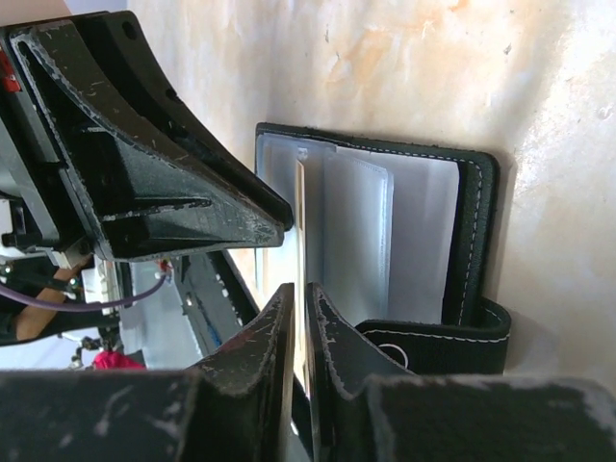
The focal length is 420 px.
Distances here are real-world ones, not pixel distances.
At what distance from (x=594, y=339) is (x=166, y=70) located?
0.430 meters

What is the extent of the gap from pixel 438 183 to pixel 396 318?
0.049 meters

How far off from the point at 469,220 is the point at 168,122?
0.451 feet

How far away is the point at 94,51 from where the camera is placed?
6.99 inches

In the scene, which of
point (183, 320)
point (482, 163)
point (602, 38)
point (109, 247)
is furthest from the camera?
point (183, 320)

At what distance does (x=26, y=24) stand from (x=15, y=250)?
1.061 ft

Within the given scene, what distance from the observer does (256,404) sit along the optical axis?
0.145 ft

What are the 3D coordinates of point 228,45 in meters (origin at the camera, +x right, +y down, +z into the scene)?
(-0.051, -0.119, 0.268)

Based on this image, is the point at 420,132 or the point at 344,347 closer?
the point at 344,347

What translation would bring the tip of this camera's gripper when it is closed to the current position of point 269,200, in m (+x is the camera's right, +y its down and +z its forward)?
(-0.015, -0.035, 0.043)

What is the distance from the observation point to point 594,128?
8.9cm

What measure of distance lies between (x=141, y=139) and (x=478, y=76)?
0.125 m

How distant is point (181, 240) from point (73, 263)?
0.048 m

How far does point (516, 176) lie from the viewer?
0.107 metres

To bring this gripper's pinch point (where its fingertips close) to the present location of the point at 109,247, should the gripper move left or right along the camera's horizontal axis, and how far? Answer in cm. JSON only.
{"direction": "left", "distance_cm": 8.7}

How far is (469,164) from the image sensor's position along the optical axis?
11.3cm

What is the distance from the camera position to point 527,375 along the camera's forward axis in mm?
111

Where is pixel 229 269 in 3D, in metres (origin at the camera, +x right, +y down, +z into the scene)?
(-0.066, 0.033, 0.354)

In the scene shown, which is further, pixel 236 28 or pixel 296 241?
pixel 236 28

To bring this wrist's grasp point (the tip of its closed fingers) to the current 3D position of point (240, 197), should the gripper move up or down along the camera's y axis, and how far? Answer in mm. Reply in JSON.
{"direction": "up", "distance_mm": 36}

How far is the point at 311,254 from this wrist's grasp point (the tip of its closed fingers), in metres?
0.043

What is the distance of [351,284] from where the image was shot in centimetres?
16.6

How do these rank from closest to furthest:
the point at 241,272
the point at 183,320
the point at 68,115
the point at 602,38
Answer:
the point at 602,38 < the point at 68,115 < the point at 241,272 < the point at 183,320

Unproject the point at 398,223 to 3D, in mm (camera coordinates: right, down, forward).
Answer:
(30, -2, 136)

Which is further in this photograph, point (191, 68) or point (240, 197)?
point (191, 68)

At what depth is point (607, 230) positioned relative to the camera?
9.0 cm

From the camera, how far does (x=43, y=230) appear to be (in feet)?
0.598
